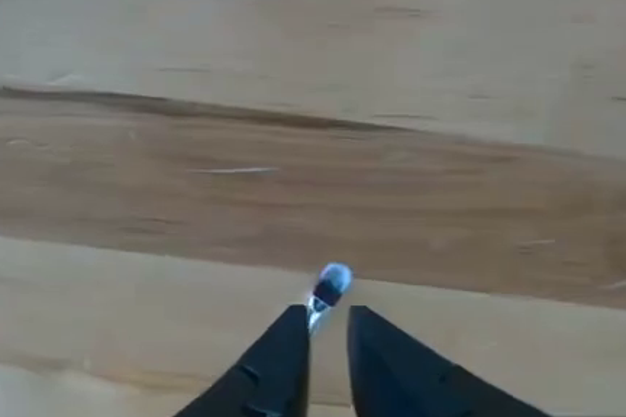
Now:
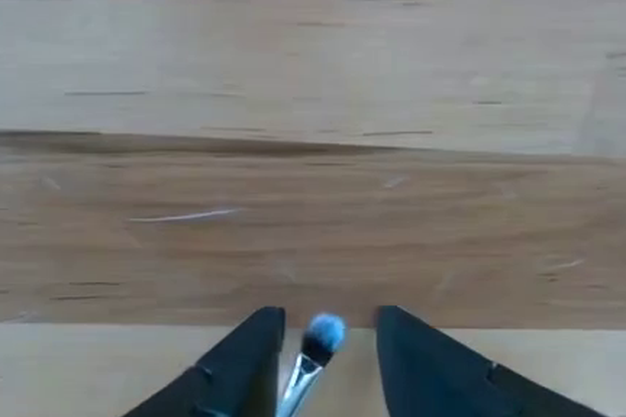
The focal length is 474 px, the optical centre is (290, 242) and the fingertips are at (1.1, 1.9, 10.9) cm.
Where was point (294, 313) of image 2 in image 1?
[308, 260]
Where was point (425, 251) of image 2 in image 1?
[420, 216]
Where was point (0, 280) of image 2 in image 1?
[85, 210]
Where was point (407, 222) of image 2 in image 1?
[407, 190]
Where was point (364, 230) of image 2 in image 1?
[371, 194]
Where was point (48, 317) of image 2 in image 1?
[117, 244]
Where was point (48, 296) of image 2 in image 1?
[119, 227]
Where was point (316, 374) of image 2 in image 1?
[326, 312]
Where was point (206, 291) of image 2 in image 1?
[239, 234]
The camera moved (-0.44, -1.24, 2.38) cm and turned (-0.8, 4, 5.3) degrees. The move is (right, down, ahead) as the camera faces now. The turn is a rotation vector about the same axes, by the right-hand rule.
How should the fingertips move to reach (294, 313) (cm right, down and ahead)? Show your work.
Same point in image 1: (308, 260)
Lens distortion: small
With the camera's turn undone = (308, 260) rotated by (0.8, -4, -5.3) degrees = (276, 253)
Disparity in y = 253 - 313 = -60 px
Pixels from centre = 253 - 242 = 11 px
Depth = (focal length · move down - pixels from centre · move ahead) / disparity = (474 · (-1.24) - 11 · 2.38) / (-60) = (-587.76 - 26.18) / (-60) = -613.94 / (-60) = 10.2 cm
Right of the camera = (x - centre x) · depth / focal length = (294 - 290) · 10.2 / 474 = 0.1 cm
Down from the camera = (y - centre y) · depth / focal length = (313 - 242) · 10.2 / 474 = 1.5 cm
Offset = (right, down, depth) - fingertips = (0.1, 1.5, 10.2) - (1.1, 1.9, 10.9) = (-1.0, -0.4, -0.7) cm
Would closing now pinch that exact spot? yes
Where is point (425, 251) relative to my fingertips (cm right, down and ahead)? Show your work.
Same point in image 1: (420, 216)
Lens distortion: small
With the camera's turn undone = (420, 216) rotated by (0.8, -4, -5.3) degrees = (382, 200)
Disparity in y = 200 - 251 = -51 px
Pixels from centre = 200 - 242 = -42 px
Depth = (focal length · move down - pixels from centre · move ahead) / disparity = (474 · (-1.24) - (-42) · 2.38) / (-51) = (-587.76 - (-99.96)) / (-51) = -487.8 / (-51) = 9.6 cm
Right of the camera = (x - centre x) · depth / focal length = (425 - 290) · 9.6 / 474 = 2.7 cm
Down from the camera = (y - centre y) · depth / focal length = (251 - 242) · 9.6 / 474 = 0.2 cm
Offset = (right, down, depth) - fingertips = (2.7, 0.2, 9.6) - (1.1, 1.9, 10.9) = (1.6, -1.7, -1.3) cm
Would closing now pinch that exact spot? no
